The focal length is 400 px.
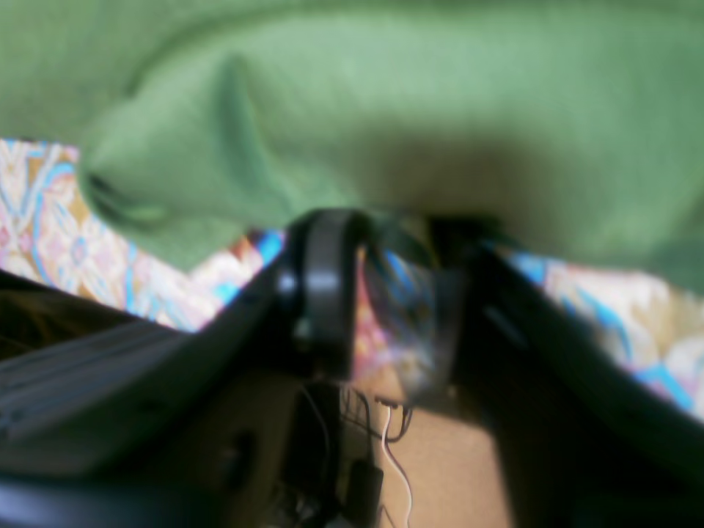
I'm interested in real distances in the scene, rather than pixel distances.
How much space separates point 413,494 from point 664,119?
45.62 inches

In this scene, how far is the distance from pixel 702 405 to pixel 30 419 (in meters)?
0.373

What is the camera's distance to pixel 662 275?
82 mm

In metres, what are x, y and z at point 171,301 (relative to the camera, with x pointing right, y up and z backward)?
(-0.078, -0.016, -0.183)

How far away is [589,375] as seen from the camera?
0.060 metres

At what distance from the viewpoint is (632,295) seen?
0.090 m

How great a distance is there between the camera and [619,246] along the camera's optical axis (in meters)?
0.080

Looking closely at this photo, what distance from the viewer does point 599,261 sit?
0.280ft

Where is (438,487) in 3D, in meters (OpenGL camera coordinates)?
(0.220, -0.566, -0.999)

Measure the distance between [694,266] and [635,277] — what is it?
1.5cm

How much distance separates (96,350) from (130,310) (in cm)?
19.2

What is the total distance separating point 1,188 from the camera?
9.73 inches

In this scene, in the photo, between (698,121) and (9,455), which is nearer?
(9,455)

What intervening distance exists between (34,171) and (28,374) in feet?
0.573

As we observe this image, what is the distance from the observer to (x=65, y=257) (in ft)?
0.725

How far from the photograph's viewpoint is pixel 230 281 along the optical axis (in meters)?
0.147

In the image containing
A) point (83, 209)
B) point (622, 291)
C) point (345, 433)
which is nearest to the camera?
point (622, 291)

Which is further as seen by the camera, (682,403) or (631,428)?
(682,403)

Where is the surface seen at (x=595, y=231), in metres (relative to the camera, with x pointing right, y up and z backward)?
(0.052, 0.007, -0.081)

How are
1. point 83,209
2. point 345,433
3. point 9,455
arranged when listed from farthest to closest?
point 345,433 → point 83,209 → point 9,455

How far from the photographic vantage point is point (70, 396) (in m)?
0.315

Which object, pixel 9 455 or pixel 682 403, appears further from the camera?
pixel 682 403

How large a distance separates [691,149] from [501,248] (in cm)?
4.2
